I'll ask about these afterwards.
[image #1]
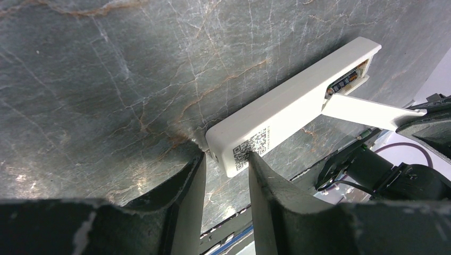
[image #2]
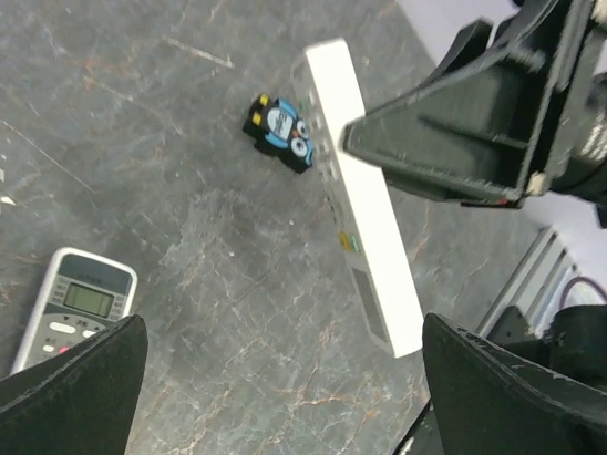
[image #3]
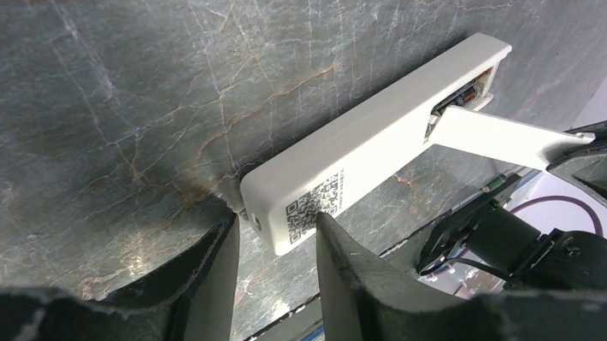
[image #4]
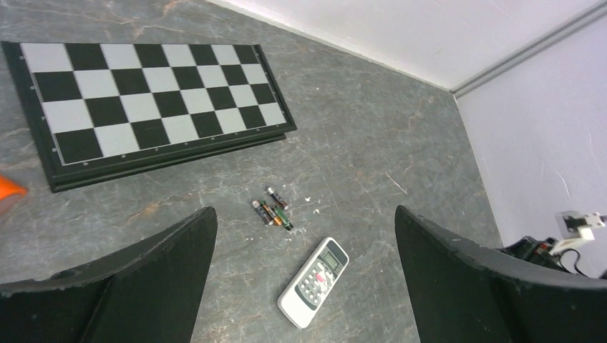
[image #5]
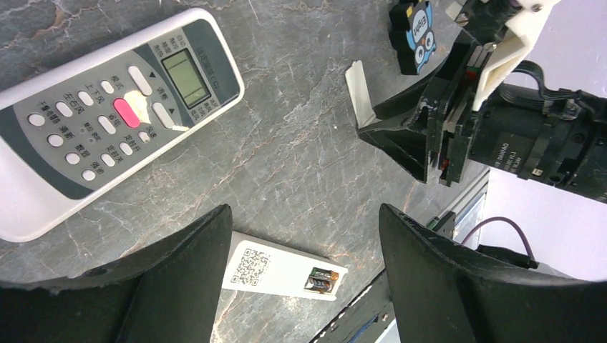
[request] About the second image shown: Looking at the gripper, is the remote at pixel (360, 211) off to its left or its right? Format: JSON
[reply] {"answer": "right"}
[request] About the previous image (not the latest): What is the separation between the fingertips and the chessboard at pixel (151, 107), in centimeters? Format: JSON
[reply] {"answer_cm": 30.8}
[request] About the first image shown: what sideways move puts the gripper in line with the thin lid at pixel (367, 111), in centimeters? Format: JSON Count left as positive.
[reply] {"left_cm": -10.0}
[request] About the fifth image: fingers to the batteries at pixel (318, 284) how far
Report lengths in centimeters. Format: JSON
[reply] {"answer_cm": 15.8}
